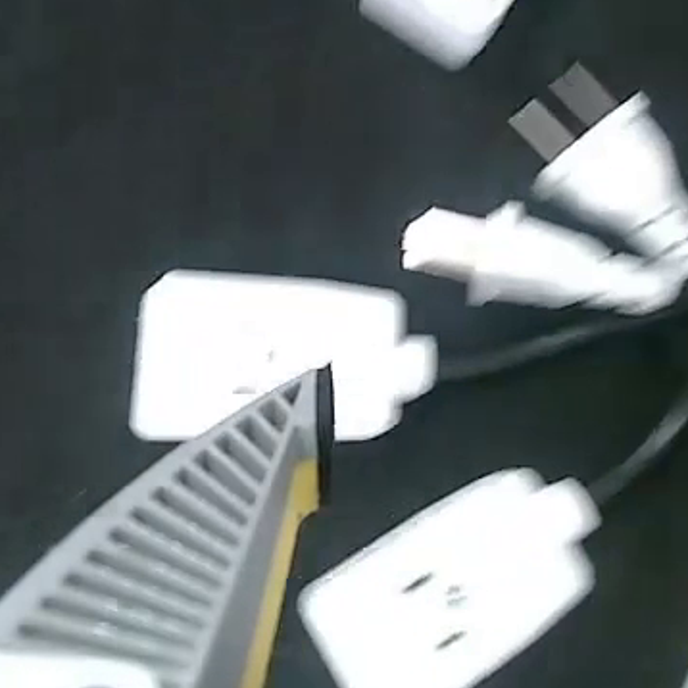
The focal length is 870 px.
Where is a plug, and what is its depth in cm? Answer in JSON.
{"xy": [435, 606], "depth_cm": 16.2}
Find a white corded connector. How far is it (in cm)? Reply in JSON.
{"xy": [512, 256], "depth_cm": 17.5}
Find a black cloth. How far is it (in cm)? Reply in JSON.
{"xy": [83, 68], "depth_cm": 19.2}
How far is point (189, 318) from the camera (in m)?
0.164
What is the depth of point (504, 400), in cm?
19.1
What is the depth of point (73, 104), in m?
0.190
